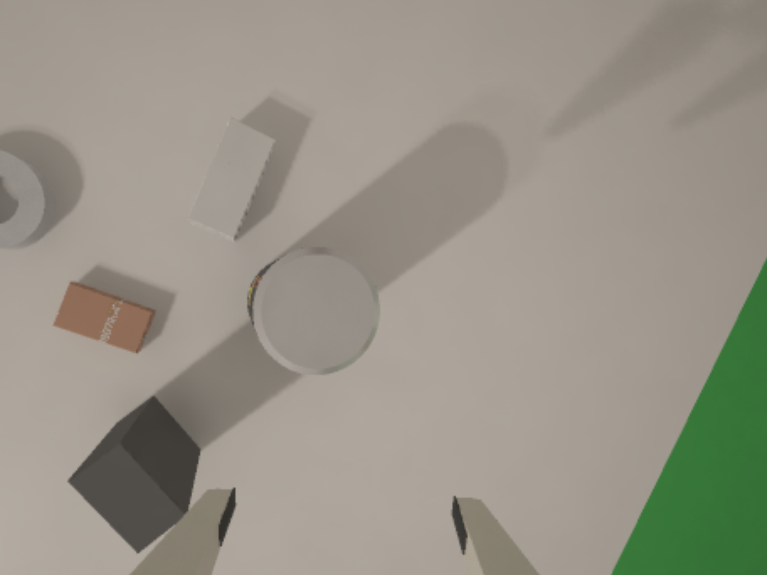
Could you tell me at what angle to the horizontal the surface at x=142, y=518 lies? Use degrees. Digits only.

0

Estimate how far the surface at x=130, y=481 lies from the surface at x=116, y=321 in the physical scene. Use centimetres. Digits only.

11.9

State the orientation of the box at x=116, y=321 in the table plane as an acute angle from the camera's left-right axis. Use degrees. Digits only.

22

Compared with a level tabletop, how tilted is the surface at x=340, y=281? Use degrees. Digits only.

0

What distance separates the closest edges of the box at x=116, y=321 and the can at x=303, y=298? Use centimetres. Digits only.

6.2

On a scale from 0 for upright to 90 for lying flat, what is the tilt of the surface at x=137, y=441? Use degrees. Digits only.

0

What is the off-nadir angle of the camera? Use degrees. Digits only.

17

